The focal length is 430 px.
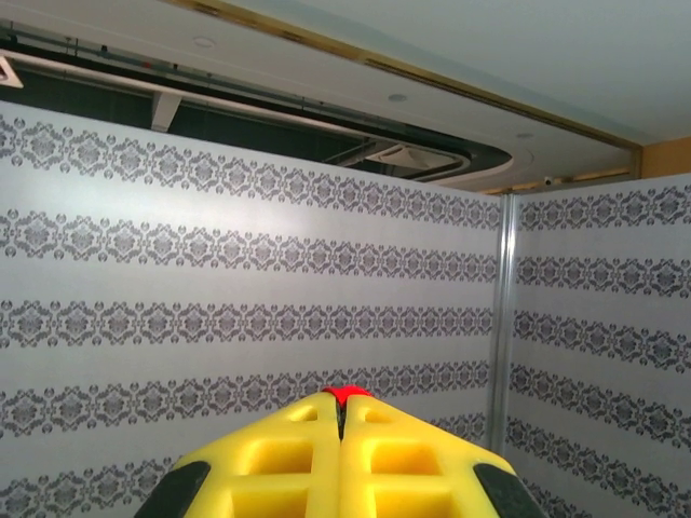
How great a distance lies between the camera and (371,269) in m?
0.92

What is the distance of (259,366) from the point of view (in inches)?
31.82

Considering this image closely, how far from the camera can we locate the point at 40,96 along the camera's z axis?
3128mm

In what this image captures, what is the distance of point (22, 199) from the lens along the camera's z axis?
2.026 feet

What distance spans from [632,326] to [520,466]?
445mm

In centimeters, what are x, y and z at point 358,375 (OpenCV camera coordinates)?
(4.4, 24.1, 91.3)

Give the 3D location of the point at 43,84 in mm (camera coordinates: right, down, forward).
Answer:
(-2195, -1326, 3127)

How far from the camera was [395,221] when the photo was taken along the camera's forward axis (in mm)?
941

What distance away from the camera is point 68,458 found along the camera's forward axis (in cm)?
66.0

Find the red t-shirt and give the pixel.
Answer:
[348, 394]

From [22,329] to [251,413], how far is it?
1.310 feet

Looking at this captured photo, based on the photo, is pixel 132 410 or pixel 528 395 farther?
pixel 528 395

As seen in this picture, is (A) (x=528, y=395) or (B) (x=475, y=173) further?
(B) (x=475, y=173)

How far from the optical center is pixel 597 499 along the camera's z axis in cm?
85.9

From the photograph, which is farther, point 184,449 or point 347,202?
point 347,202

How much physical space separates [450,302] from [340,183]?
0.40 m

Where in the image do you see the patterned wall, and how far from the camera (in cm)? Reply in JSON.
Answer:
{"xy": [217, 271], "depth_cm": 76.4}

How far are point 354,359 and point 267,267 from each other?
10.98 inches

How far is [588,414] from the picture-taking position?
0.88 meters
